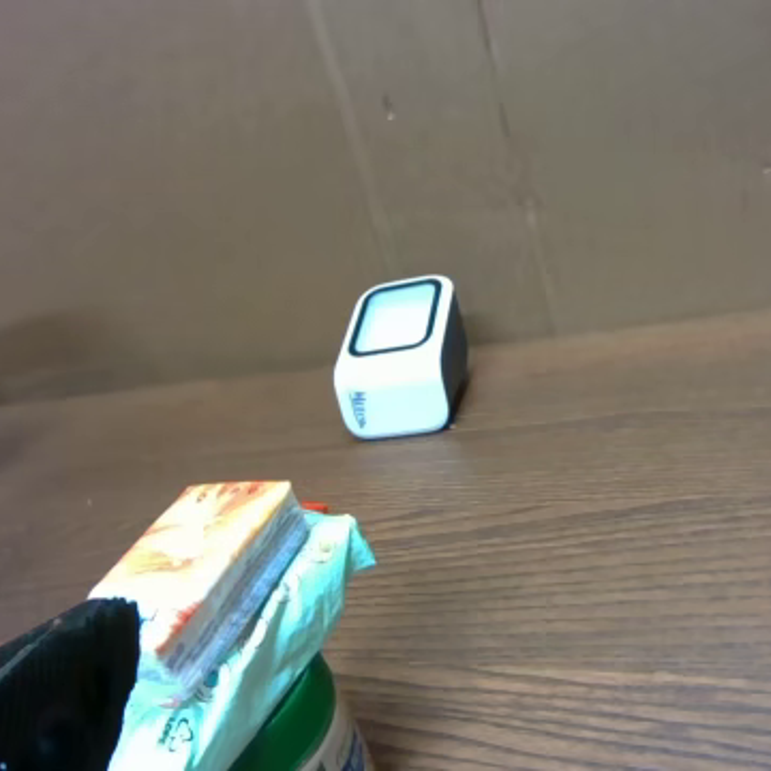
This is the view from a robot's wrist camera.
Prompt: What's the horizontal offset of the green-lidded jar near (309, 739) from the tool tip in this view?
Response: Roughly 5.5 cm to the left for the green-lidded jar near (309, 739).

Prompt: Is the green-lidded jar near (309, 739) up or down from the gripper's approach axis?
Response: To aim directly at the green-lidded jar near (309, 739), the end effector must shift, in its own frame, down.

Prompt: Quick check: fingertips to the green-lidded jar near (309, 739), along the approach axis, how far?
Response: It's 8.9 cm.

